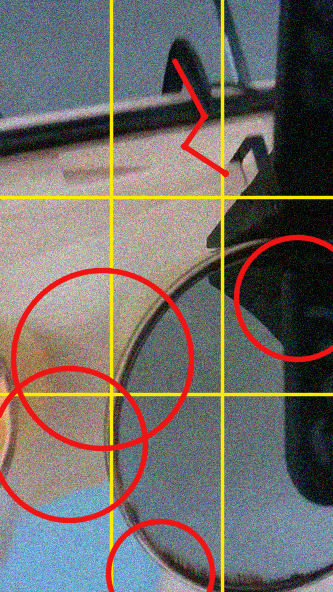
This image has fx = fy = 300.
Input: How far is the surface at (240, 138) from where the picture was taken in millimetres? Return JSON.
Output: {"answer_mm": 394}
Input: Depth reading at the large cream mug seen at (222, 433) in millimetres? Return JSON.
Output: {"answer_mm": 122}
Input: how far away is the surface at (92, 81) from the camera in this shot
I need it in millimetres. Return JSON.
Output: {"answer_mm": 1241}
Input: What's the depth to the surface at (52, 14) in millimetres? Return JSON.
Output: {"answer_mm": 1242}
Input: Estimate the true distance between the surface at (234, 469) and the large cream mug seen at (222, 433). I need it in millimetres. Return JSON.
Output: {"answer_mm": 16}
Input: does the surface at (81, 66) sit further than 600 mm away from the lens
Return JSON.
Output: {"answer": true}
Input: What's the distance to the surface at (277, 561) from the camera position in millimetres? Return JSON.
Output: {"answer_mm": 120}
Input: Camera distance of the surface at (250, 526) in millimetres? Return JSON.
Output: {"answer_mm": 121}
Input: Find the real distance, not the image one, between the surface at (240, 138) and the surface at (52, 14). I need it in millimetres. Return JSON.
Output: {"answer_mm": 1407}
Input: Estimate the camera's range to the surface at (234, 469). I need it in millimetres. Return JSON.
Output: {"answer_mm": 122}
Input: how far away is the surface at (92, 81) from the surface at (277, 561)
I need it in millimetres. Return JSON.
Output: {"answer_mm": 1544}
